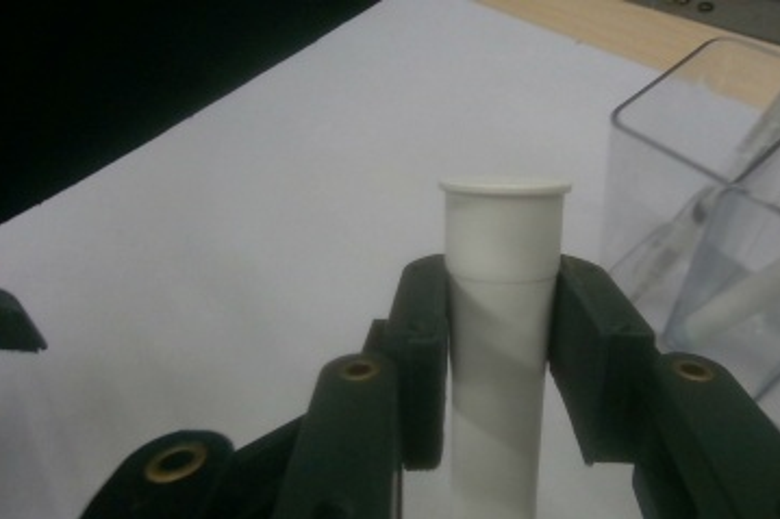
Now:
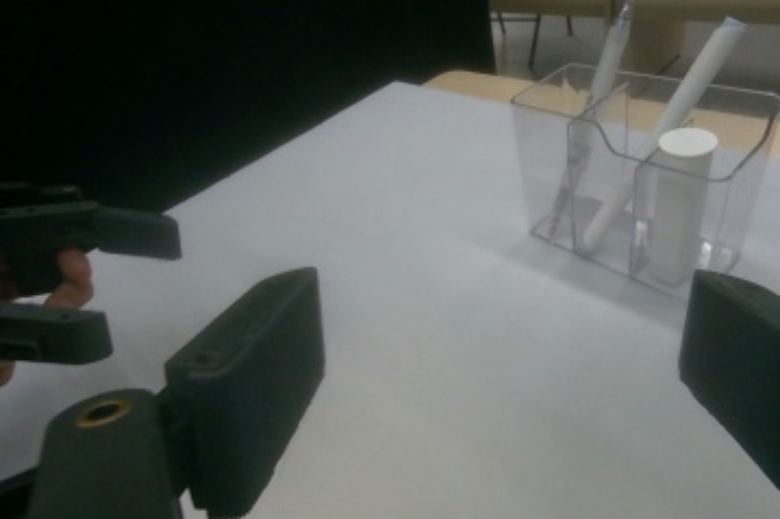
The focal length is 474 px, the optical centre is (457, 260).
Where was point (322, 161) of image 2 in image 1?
[311, 109]
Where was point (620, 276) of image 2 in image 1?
hidden
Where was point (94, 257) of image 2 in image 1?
[11, 231]
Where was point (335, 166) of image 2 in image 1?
[328, 118]
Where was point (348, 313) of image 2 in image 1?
hidden
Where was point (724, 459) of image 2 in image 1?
out of view
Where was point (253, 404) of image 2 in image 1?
on the gripper
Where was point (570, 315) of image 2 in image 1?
hidden
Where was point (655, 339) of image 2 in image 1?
out of view
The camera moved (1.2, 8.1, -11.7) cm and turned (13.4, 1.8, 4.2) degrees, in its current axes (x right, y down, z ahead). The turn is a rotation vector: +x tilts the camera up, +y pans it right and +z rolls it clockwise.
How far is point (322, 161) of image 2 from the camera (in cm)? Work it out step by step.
In image 1: (311, 109)
Lens distortion: small
With the camera's turn undone = (311, 109) rotated by (-13.4, -1.8, -4.2) degrees = (295, 235)
Parallax in y = 235 - 161 = 74 px
Pixels from centre = 235 - 260 = -25 px
Depth = (focal length * move down - pixels from centre * move ahead) / parallax = (474 * 8.1 - (-25) * (-11.7)) / 74 = (3839.4 - 292.5) / 74 = 3546.9 / 74 = 47.9 cm
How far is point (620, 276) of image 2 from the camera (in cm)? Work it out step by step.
In image 1: hidden, so can't triangulate
Depth ~ 29.7 cm
